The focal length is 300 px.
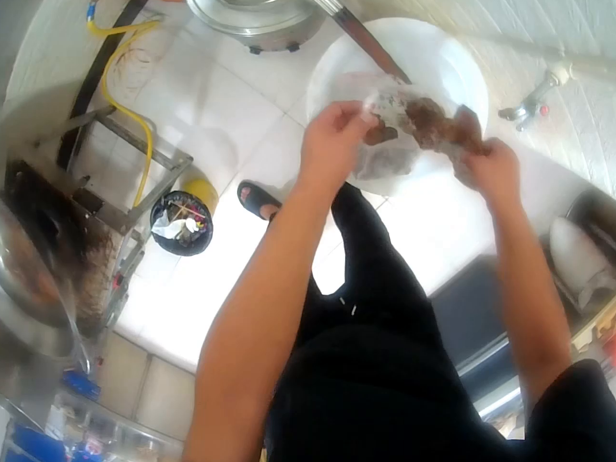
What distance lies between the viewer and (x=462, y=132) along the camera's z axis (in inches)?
16.66

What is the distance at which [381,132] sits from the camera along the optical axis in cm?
63.1

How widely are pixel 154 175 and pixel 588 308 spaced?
9.062 ft

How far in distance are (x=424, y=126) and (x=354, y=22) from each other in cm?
28.9

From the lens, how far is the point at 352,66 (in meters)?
0.618

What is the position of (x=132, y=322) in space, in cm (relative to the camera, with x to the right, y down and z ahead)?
(-150.5, 72.3, 207.2)

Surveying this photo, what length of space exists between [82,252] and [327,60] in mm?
875

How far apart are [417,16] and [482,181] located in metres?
0.676

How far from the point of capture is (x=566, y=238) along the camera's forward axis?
1.659 meters

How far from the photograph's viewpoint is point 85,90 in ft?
3.173

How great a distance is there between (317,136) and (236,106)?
97.8 cm

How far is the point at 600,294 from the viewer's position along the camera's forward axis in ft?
4.034

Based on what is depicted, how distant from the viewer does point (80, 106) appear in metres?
1.011

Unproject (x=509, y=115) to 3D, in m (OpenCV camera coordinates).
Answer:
(0.310, -0.194, 0.359)

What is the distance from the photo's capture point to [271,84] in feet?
3.651

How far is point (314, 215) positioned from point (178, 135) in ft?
3.907

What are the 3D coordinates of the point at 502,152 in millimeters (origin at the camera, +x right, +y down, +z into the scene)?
(283, -125, 356)

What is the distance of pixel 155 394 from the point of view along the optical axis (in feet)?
6.097
